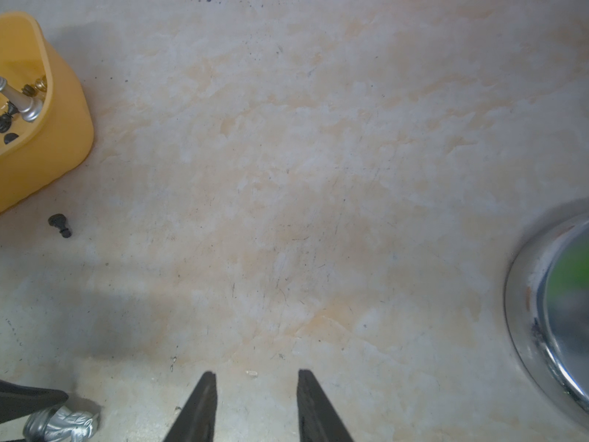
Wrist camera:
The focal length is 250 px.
gap fingertips the black pawn at column 57, row 220	274 millimetres
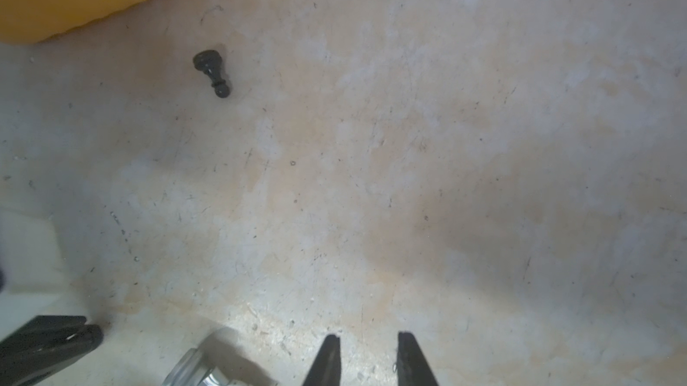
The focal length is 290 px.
gap fingertips the black pawn at column 208, row 58	160 millimetres
